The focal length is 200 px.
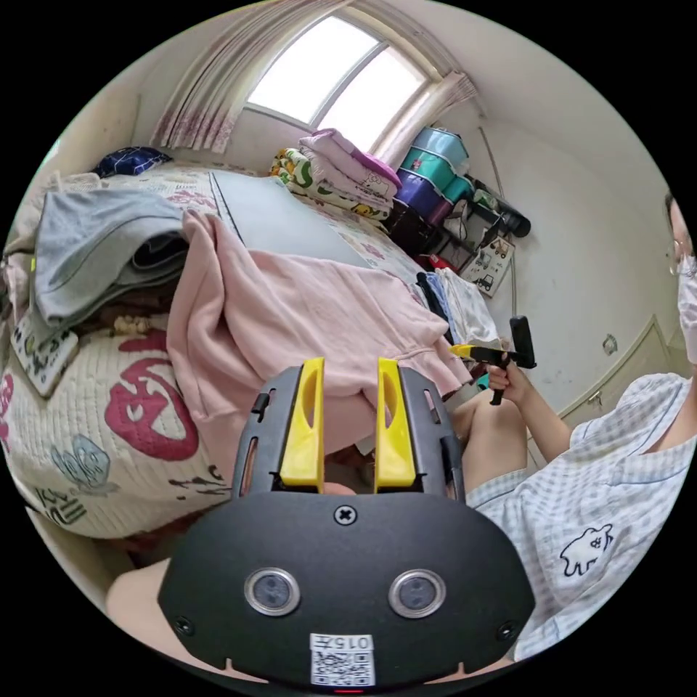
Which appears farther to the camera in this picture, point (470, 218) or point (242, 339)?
point (470, 218)

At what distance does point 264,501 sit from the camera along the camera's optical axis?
0.156ft

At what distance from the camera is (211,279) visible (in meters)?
0.23

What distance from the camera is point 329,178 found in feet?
3.86

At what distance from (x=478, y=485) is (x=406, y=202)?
2.53 m

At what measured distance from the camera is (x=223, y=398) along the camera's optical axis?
215 mm

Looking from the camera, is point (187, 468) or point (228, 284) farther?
point (228, 284)

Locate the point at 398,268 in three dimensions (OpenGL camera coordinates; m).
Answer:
(0.282, 0.510, -1.115)

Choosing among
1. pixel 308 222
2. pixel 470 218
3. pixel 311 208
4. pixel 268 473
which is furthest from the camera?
pixel 470 218

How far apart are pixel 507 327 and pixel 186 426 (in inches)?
116.94

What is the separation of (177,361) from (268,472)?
0.22 metres

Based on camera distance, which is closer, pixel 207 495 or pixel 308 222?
pixel 207 495

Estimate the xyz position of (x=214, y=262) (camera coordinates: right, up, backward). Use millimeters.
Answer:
(-189, 130, -231)

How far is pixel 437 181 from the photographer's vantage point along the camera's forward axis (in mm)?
1666

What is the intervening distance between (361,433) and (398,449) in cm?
23.5

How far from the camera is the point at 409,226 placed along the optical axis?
2.07 meters

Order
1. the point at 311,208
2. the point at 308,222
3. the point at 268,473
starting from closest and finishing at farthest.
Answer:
1. the point at 268,473
2. the point at 308,222
3. the point at 311,208

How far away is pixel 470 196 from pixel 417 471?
3013 millimetres

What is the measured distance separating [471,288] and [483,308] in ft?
0.41

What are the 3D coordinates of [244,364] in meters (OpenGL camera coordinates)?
(-0.136, -0.011, -0.242)

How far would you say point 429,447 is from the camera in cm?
7.0

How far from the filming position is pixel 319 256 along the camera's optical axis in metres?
0.57

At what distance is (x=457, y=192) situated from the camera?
1792 millimetres
